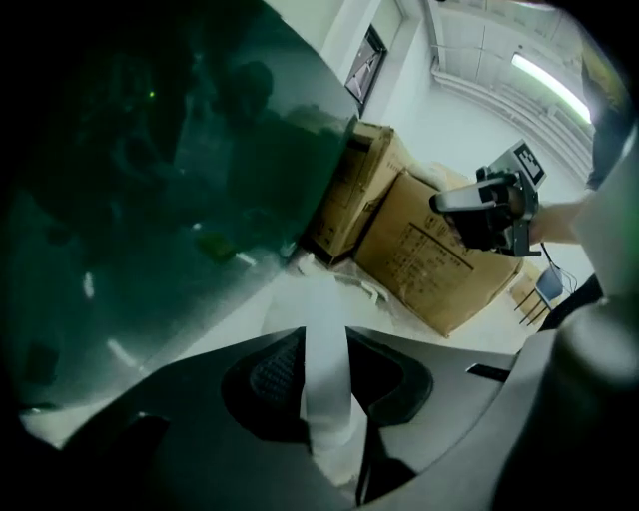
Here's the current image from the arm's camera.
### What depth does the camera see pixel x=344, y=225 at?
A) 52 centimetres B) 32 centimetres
A)

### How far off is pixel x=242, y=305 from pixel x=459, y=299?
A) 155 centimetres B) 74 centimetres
B)

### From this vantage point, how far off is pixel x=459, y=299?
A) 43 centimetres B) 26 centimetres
A)

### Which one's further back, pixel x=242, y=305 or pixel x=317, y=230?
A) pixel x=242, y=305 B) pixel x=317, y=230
B)

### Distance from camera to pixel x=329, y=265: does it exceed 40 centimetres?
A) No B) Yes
B)

